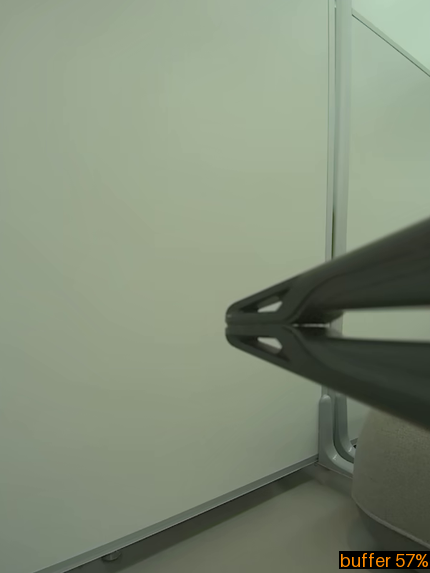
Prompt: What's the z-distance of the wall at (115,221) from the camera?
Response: 567 millimetres

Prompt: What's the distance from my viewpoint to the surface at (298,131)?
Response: 802 millimetres

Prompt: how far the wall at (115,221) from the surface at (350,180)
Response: 596 millimetres

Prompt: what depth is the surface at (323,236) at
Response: 862 millimetres

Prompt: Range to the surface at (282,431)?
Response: 773 millimetres

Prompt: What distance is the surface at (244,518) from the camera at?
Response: 706 millimetres

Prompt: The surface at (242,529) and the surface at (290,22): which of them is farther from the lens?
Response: the surface at (290,22)

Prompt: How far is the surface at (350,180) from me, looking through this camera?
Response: 876 millimetres

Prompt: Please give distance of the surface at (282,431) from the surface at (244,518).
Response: 210 millimetres

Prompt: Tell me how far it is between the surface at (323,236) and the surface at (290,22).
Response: 447 millimetres

